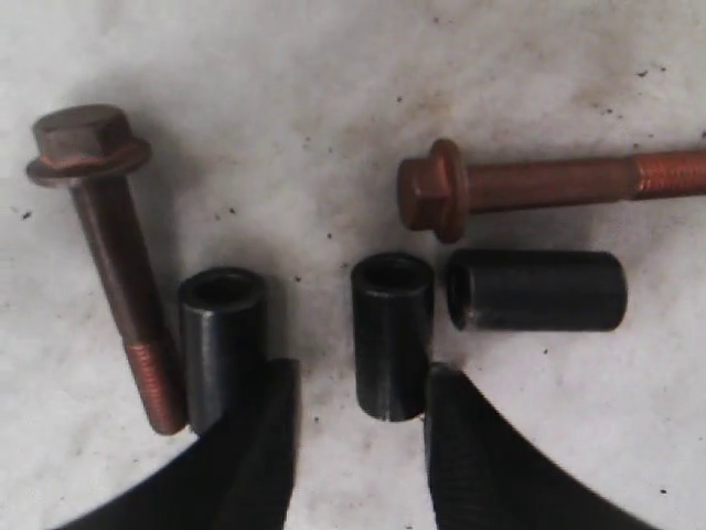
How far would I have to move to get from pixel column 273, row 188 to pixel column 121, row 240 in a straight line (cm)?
From pixel column 273, row 188 to pixel column 121, row 240 it is 3.1 cm.
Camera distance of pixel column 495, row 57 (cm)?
Along the camera's viewing axis, pixel column 495, row 57 is 10.6 cm out.
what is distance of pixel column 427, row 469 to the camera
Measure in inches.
Looking through the camera, pixel column 427, row 469 is about 4.3 in away.
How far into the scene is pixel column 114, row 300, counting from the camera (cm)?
The camera is separated from pixel column 114, row 300 by 11.0 cm.
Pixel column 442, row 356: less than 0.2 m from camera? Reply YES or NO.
YES
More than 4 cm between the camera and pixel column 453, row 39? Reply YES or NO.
YES
